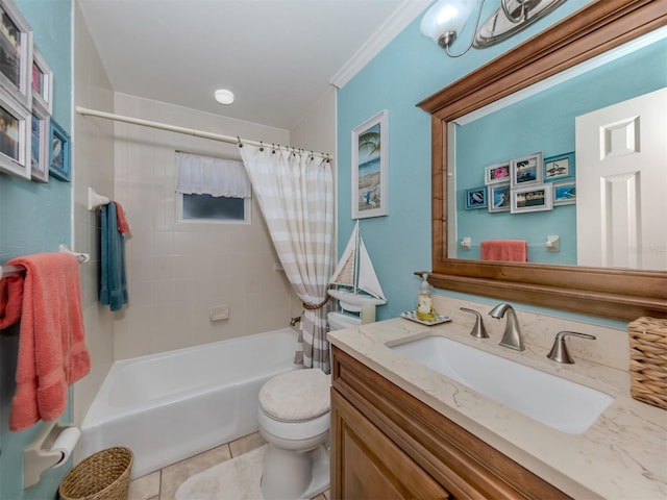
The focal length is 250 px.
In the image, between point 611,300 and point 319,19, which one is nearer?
point 611,300

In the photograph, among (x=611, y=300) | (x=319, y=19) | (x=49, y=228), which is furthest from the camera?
(x=319, y=19)

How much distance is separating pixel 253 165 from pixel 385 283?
1.14 m

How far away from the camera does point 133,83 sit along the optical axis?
180 cm

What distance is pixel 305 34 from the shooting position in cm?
139

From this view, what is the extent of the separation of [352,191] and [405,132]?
0.51 meters

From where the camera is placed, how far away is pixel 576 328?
2.43ft

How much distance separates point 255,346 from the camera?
235 cm

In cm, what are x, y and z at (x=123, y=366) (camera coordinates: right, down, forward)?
(-155, 86, 184)

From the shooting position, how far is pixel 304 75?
1737 mm

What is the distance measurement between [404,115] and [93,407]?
2308 millimetres

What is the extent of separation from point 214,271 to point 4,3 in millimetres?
1815

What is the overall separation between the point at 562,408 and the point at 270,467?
1.29 m

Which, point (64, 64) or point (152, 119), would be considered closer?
point (64, 64)

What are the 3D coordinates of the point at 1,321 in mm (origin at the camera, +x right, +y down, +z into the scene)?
(-815, 175, 612)

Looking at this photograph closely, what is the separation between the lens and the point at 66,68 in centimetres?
111

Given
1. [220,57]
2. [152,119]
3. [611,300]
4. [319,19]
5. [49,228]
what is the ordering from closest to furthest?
[611,300], [49,228], [319,19], [220,57], [152,119]

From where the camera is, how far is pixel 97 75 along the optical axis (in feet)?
5.01

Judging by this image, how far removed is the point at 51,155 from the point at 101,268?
0.93 metres

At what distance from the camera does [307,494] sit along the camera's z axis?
1.25 meters

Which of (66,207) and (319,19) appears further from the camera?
(319,19)

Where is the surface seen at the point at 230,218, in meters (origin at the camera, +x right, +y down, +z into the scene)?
(-0.96, -0.30, 2.33)

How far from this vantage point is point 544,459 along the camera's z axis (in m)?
0.39
